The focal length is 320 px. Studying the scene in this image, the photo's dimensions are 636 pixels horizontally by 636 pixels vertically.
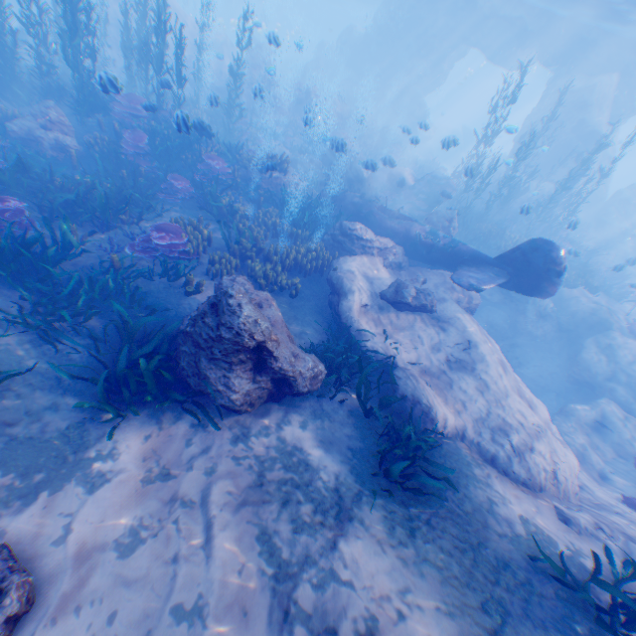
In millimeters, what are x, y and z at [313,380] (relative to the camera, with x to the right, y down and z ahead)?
(-91, 1258, 6441)

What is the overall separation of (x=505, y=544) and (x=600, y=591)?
1328mm

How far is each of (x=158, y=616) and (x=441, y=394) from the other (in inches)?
251

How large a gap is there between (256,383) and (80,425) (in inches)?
114

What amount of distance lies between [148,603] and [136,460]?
1.99 m

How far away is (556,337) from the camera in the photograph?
54.9 feet

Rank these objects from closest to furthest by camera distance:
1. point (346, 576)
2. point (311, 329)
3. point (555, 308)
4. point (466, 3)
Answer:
point (346, 576)
point (311, 329)
point (555, 308)
point (466, 3)

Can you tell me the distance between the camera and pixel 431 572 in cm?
398

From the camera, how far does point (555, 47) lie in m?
24.0

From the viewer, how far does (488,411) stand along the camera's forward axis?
7.44 m

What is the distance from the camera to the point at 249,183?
45.1 ft

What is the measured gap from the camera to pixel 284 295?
9539mm

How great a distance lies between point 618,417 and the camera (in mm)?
11148

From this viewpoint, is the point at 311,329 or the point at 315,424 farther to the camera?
the point at 311,329

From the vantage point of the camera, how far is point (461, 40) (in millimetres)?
28578

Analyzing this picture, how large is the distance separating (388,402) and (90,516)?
5.08 m

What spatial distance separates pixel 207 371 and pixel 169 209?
7.97 meters

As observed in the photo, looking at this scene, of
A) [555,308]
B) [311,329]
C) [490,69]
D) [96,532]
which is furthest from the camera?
[490,69]

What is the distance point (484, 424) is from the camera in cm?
720

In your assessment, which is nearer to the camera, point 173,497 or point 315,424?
point 173,497

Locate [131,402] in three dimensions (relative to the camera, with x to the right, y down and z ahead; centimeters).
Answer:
(-320, 146, 546)

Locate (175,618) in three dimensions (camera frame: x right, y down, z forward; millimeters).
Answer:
(-1508, 3179, 3363)

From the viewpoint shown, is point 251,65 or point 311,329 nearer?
point 311,329
